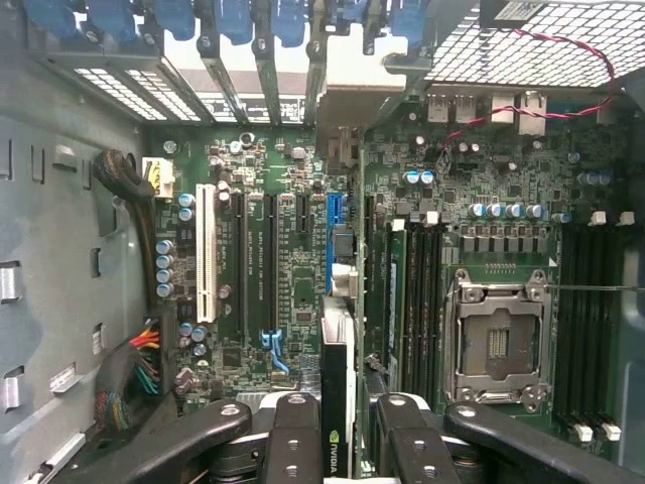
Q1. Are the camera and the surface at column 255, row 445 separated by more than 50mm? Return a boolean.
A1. true

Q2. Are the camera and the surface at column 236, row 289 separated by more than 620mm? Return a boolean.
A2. false

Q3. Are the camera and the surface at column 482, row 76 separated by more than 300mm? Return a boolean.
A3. false

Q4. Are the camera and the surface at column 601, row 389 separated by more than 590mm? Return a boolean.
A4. false

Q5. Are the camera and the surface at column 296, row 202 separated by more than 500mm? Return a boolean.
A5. false

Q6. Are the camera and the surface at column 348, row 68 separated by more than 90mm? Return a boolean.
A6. true

